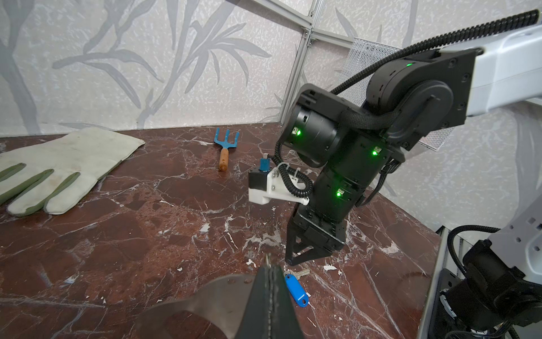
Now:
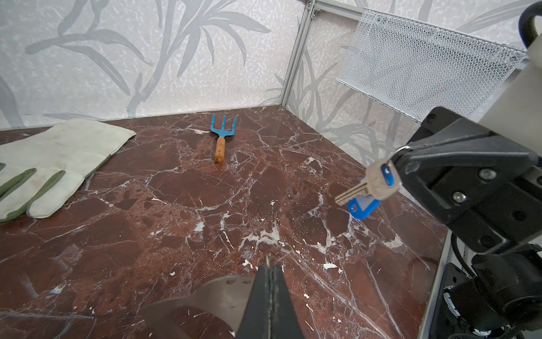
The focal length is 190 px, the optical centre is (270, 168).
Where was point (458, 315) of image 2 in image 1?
[454, 316]
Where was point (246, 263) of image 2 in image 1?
[249, 262]
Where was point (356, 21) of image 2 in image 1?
[348, 49]
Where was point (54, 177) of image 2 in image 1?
[70, 177]
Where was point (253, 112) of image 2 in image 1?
[254, 127]
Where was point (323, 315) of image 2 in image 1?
[325, 313]
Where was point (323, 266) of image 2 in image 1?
[324, 268]
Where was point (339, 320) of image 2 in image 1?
[340, 318]
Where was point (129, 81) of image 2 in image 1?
[141, 95]
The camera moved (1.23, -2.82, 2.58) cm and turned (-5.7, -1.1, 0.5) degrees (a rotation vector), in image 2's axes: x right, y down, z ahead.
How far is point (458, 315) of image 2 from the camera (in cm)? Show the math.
In image 1: (454, 316)
Lens distortion: small, but non-square pixels can throw off triangulation
Estimated depth ≈ 32.6 cm
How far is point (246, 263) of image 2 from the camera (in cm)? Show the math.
In image 1: (249, 262)
Lens distortion: small, but non-square pixels can throw off triangulation
Estimated depth ≈ 31.1 cm
